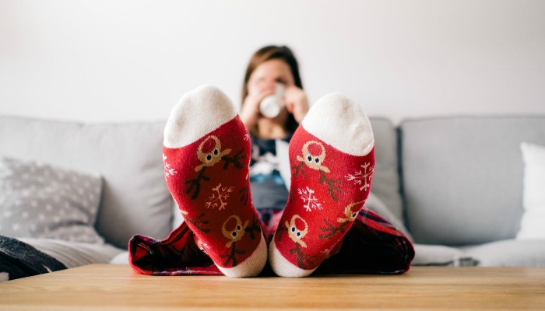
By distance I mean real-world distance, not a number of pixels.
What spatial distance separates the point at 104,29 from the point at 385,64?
971 millimetres

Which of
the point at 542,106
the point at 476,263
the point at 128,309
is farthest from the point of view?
the point at 542,106

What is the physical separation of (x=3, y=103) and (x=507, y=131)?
161cm

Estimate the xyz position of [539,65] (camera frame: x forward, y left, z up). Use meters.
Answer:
(1.44, -0.88, 0.30)

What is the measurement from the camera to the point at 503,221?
3.76 ft

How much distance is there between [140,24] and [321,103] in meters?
1.16

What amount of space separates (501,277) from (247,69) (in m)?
0.94

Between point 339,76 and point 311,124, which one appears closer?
point 311,124

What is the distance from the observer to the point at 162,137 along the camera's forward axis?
122 cm

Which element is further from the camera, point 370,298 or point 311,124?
point 311,124

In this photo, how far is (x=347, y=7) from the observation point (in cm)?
148

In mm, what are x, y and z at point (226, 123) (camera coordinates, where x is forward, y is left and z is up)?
(529, 56, 39)

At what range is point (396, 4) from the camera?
147cm

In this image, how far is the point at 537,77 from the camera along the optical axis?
1441mm

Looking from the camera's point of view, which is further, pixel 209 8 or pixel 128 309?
pixel 209 8

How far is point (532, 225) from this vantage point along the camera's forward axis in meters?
1.07

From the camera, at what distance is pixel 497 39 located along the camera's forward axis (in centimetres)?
145

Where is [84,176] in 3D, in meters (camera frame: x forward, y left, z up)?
(1.09, 0.47, -0.05)

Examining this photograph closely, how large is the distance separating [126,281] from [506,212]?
1009mm

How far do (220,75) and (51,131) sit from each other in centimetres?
55

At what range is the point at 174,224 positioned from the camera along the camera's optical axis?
3.87 ft

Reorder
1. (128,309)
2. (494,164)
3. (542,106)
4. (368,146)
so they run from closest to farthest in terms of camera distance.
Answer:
(128,309), (368,146), (494,164), (542,106)

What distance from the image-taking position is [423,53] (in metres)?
1.47
